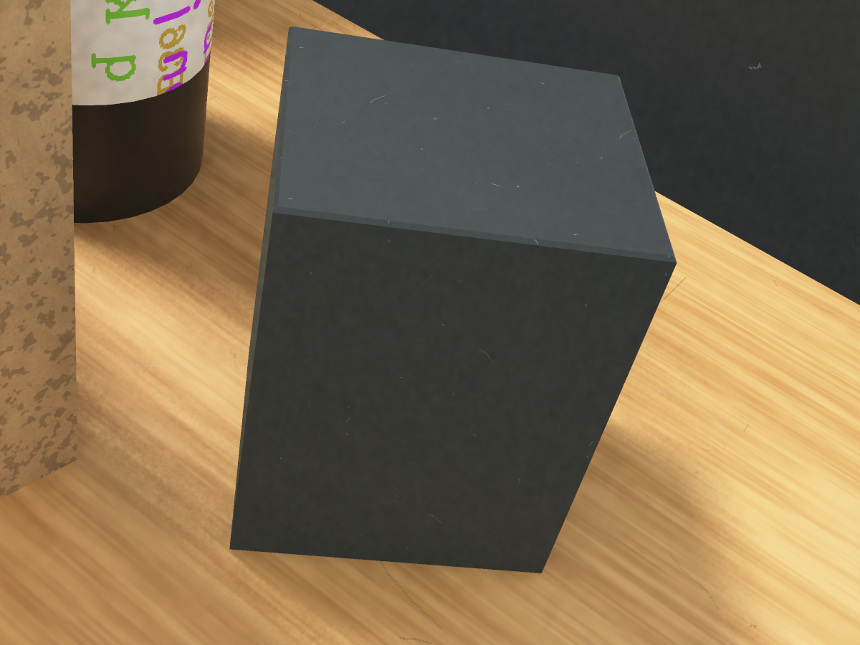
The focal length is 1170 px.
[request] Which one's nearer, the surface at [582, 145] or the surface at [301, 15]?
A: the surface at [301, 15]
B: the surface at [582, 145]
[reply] B: the surface at [582, 145]
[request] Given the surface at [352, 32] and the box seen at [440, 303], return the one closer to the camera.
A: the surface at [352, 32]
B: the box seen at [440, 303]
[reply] B: the box seen at [440, 303]
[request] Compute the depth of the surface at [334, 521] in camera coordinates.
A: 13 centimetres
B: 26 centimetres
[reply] B: 26 centimetres
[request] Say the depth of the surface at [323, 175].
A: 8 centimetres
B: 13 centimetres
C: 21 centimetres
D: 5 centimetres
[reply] C: 21 centimetres
